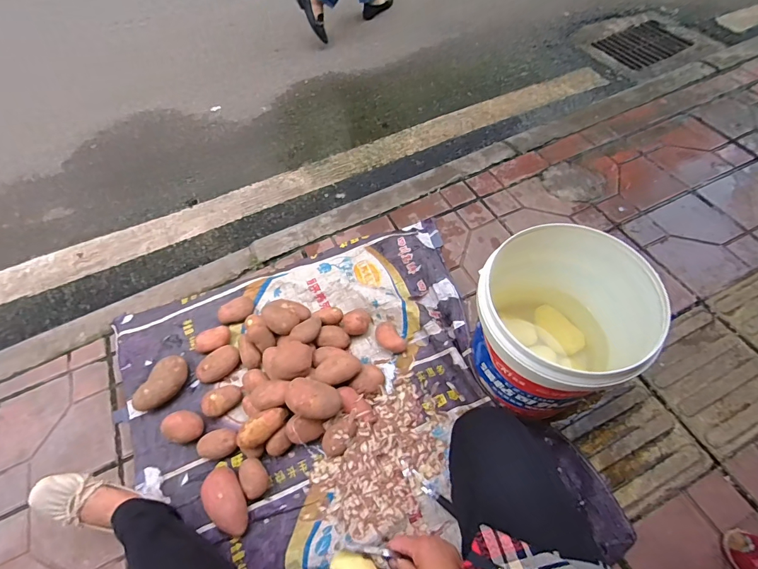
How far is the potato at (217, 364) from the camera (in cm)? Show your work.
Endpoints: (198, 378), (238, 350)
Physical span ≈ 12.9 cm
Span in the image = √((238 − 198)² + (378 − 350)²) = 49 px
Focal length ≈ 390 px
Distance from the camera = focal length × physical span / span in the image = 390 × 12.9 / 49 = 102.7 cm
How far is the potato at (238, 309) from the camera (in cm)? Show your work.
Endpoints: (218, 320), (253, 302)
Physical span ≈ 11.0 cm
Span in the image = √((253 − 218)² + (320 − 302)²) = 39 px
Distance from the camera = focal length × physical span / span in the image = 390 × 11.0 / 39 = 110.0 cm
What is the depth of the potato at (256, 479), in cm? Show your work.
Endpoints: (245, 459), (261, 497)
Physical span ≈ 9.2 cm
Span in the image = √((261 − 245)² + (497 − 459)²) = 41 px
Distance from the camera = focal length × physical span / span in the image = 390 × 9.2 / 41 = 87.5 cm
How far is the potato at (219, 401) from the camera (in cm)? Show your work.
Endpoints: (201, 411), (241, 390)
Physical span ≈ 11.2 cm
Span in the image = √((241 − 201)² + (411 − 390)²) = 45 px
Distance from the camera = focal length × physical span / span in the image = 390 × 11.2 / 45 = 97.1 cm
